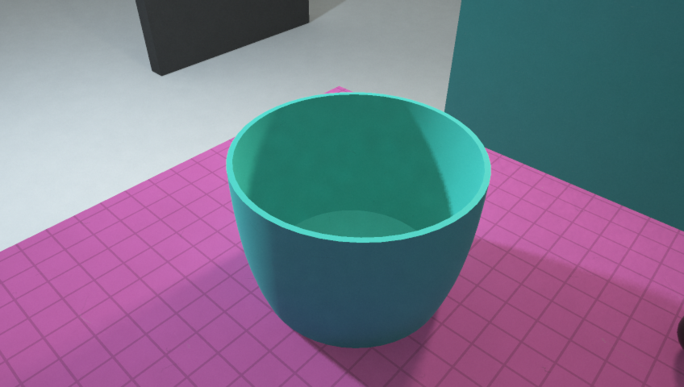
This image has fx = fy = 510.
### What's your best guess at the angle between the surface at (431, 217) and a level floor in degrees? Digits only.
78

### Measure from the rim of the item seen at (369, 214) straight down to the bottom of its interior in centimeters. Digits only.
10

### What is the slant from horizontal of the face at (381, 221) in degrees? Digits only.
0

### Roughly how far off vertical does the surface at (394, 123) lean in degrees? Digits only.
1

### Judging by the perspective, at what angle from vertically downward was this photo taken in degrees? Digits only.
52

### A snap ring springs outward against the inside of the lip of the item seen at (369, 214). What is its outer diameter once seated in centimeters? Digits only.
15

